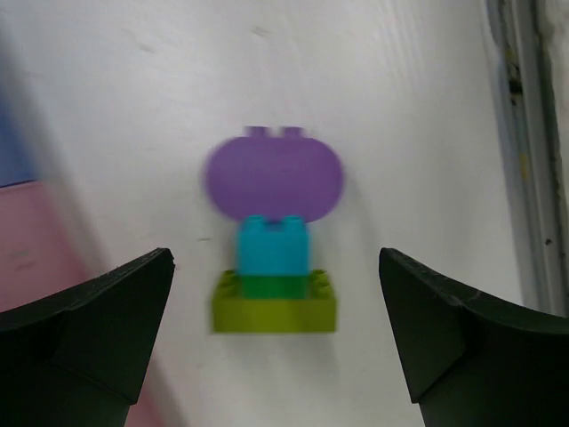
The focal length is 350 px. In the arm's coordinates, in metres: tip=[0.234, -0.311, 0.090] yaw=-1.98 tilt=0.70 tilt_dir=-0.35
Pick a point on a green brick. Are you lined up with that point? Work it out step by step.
Green brick: pixel (255, 286)
Going straight down, the gripper lands at: (273, 254)
Gap right in the picture ≈ -0.010 m
Gap up in the picture ≈ -0.017 m
Picture right, in the arm's axes = (cos(yaw), sin(yaw)) = (cos(-1.98), sin(-1.98)) = (-0.398, -0.917)
Picture up, in the arm's axes = (-sin(yaw), cos(yaw)) = (0.917, -0.398)
Move = gap right · picture right + gap up · picture up = -0.010 · (-0.398, -0.917) + (-0.017) · (0.917, -0.398) = (-0.012, 0.016) m
Goal = tip + move = (0.234, -0.311) + (-0.012, 0.016) = (0.222, -0.295) m
Length of the move = √((-0.012)² + 0.016²) = 0.02000 m
Lined up (within 0.02 m)? 0.02000 ≥ 0.02, so no
